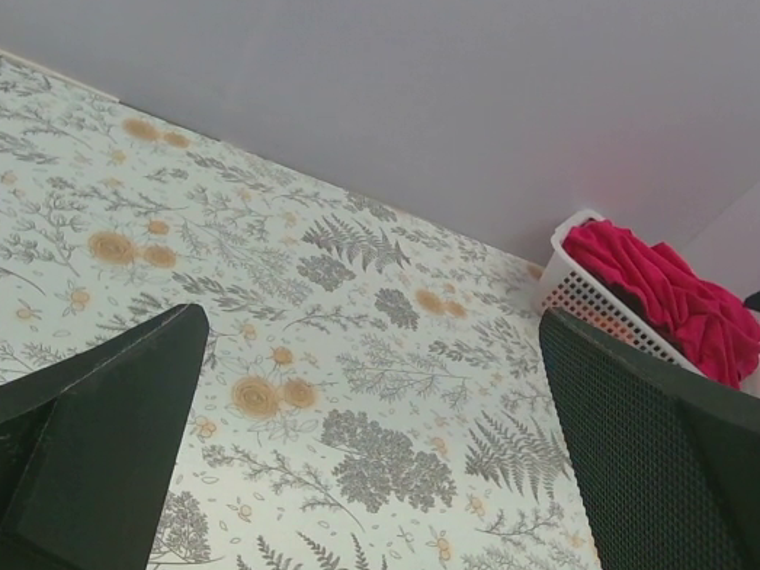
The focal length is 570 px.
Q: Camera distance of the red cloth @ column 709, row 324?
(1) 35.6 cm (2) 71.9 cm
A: 2
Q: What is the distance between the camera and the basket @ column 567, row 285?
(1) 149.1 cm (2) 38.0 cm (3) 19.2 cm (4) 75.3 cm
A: 4
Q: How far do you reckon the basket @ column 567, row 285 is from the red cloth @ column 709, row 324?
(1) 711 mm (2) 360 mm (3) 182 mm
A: 3
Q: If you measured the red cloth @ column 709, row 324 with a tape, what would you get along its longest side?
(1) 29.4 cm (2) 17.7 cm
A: 1
